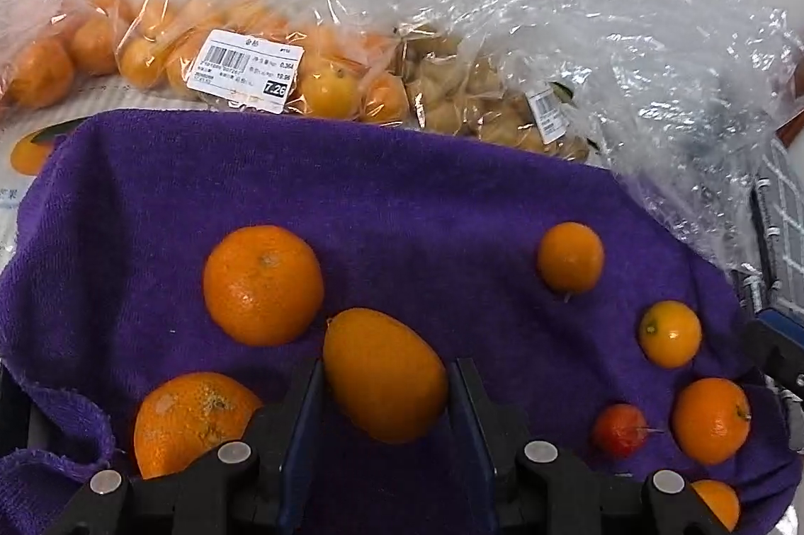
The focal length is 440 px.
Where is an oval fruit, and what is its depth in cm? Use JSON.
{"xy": [386, 379], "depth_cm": 11.0}
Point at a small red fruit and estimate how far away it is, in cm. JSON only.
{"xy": [623, 430], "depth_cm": 14.2}
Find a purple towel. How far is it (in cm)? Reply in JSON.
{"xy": [426, 229], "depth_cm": 19.5}
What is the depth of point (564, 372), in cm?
17.0
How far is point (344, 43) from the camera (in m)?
0.212
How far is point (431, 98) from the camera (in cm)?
23.3
